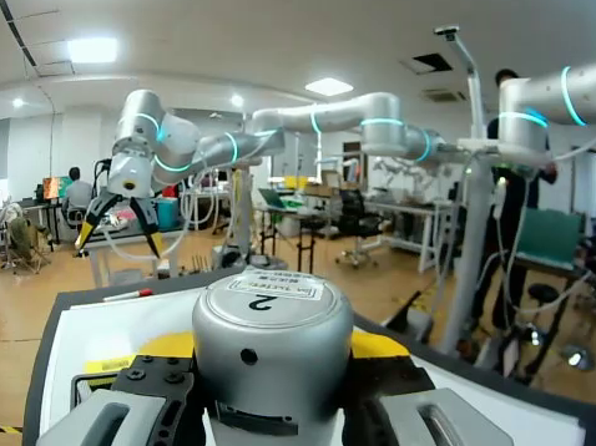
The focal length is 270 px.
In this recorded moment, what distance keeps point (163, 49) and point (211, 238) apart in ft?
9.76

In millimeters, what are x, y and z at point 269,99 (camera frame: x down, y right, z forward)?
(-2283, -487, 4466)

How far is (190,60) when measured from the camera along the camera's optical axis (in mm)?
2824

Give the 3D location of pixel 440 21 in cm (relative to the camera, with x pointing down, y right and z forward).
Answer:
(-188.3, 140.3, 167.6)

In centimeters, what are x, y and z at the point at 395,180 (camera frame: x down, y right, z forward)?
(-63.0, 145.6, 370.0)

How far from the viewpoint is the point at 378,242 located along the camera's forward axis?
3.83 metres

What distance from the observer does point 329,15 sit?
194.3 centimetres

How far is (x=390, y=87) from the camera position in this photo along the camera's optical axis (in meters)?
3.73

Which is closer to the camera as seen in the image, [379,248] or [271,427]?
[271,427]

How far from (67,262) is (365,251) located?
4.13 meters

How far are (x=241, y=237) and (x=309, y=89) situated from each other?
3059mm

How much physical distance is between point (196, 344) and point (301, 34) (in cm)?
309.6

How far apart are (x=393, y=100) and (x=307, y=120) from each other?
0.27m

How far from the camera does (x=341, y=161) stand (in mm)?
5046

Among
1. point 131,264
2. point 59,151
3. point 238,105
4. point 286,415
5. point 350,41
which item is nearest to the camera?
point 286,415

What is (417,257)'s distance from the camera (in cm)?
345.0

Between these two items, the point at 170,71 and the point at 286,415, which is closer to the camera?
the point at 286,415

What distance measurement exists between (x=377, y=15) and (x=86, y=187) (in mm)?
4226

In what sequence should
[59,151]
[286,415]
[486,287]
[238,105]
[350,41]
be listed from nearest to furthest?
[286,415] < [486,287] < [350,41] < [59,151] < [238,105]

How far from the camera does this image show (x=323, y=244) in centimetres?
403.7

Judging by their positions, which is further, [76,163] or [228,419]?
[76,163]

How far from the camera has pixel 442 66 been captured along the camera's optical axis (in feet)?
8.60

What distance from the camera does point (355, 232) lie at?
3.33 m
